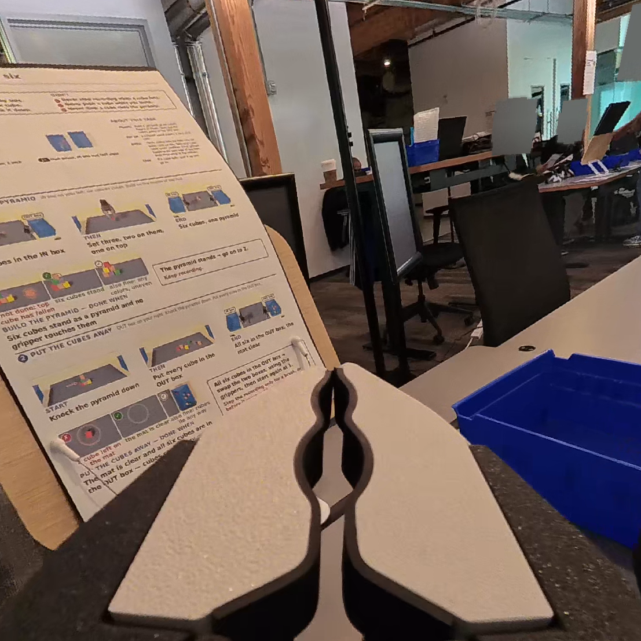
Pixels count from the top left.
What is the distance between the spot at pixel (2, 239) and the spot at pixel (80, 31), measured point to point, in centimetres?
409
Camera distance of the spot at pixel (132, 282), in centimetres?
44
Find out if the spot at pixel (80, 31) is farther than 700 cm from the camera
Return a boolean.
False
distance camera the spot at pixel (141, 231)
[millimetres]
469
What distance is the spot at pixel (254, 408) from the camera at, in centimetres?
10
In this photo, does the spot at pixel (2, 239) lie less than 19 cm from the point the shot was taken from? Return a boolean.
False
